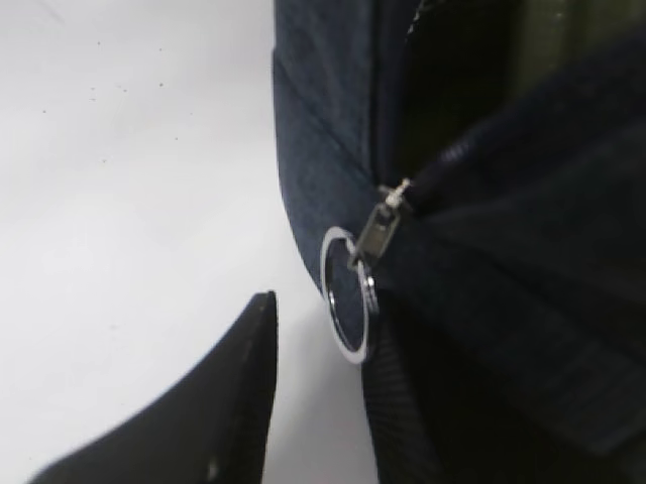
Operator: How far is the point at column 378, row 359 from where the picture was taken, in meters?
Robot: approximately 0.103 m
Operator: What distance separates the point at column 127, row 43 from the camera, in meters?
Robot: approximately 0.254 m
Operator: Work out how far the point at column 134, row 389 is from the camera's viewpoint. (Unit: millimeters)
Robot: approximately 161 mm
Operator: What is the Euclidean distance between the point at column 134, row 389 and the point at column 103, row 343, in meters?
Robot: approximately 0.021 m
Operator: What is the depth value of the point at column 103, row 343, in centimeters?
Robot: approximately 16.9 cm
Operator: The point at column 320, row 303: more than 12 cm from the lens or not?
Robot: yes
